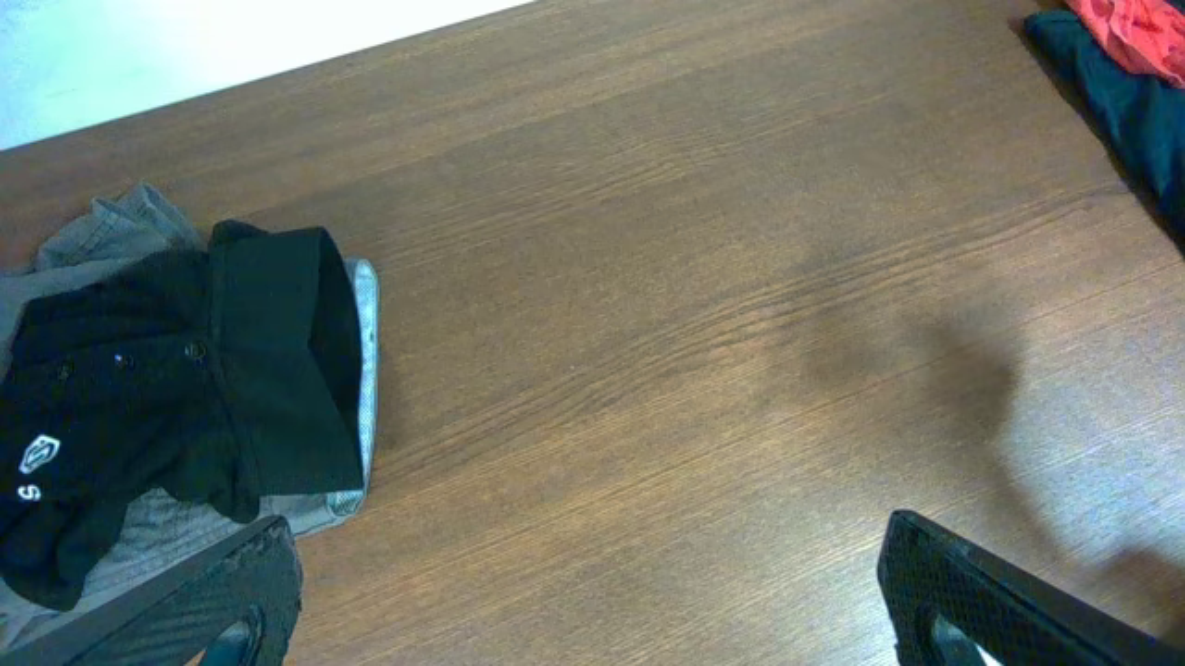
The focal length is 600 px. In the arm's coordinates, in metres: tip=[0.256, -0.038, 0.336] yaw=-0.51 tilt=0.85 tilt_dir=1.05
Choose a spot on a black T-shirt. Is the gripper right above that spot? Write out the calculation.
Black T-shirt: at (187, 391)
Spot straight below the gripper: (584, 574)
Error right in the image ≈ -0.244 m
Error up in the image ≈ 0.100 m
Image right, in the arm's axes = (cos(yaw), sin(yaw)) = (cos(-0.51), sin(-0.51)) = (0.873, -0.488)
Image up, in the arm's axes = (-sin(yaw), cos(yaw)) = (0.488, 0.873)
Move = error right · image right + error up · image up = -0.244 · (0.873, -0.488) + 0.100 · (0.488, 0.873) = (-0.164, 0.206) m
Goal = tip + move = (0.256, -0.038) + (-0.164, 0.206) = (0.092, 0.168) m
Length of the move = √((-0.164)² + 0.206²) = 0.263 m
Lined up (within 0.02 m)? 0.263 ≥ 0.02, so no
